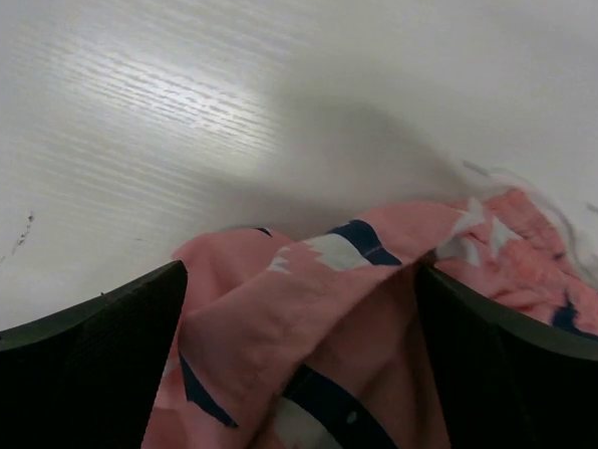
what is distance between the point at 555,62 and the point at 245,325
Give it in metres. Roughly is fine.
0.18
between the point at 313,409 and the point at 181,102 which is further from camera
point at 181,102
Roughly how far is the point at 35,95 from the point at 181,102 in the actual scene, in metres? Roughly is fine.
0.06
Which of these two is further from the camera: the point at 35,95, the point at 245,325?
point at 35,95
Need depth of the point at 346,87 from the camera. Give it in metres. Roughly is fine.
0.18
If I'm looking through this camera, how far away is the point at 26,76, in metres? Roughly is fine.
0.18
What depth does the camera see the point at 555,62 at, in metres? Roughly is fine.
0.18
